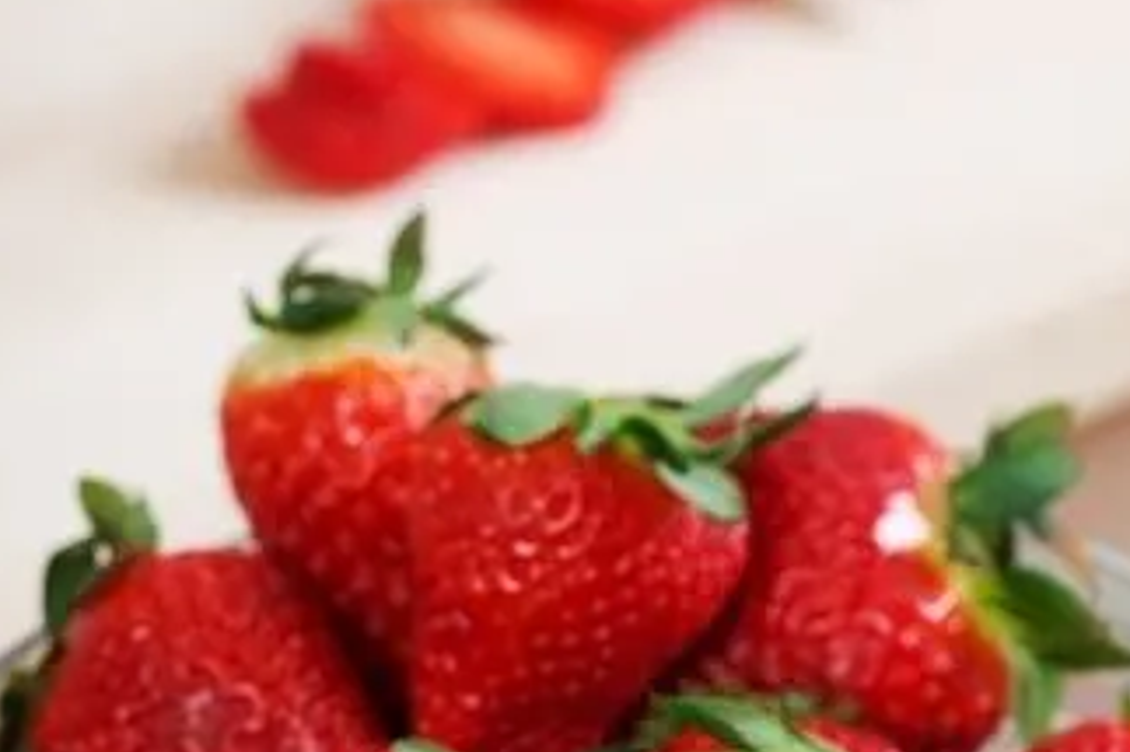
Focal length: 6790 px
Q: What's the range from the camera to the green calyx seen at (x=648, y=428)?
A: 73.6 centimetres.
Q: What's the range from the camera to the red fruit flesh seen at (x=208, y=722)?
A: 75.2 centimetres.
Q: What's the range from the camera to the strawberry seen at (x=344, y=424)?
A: 75.9 centimetres.
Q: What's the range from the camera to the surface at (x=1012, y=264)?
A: 108.9 centimetres.
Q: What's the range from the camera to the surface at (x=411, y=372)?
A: 76.7 centimetres.
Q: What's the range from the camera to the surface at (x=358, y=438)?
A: 75.8 centimetres.
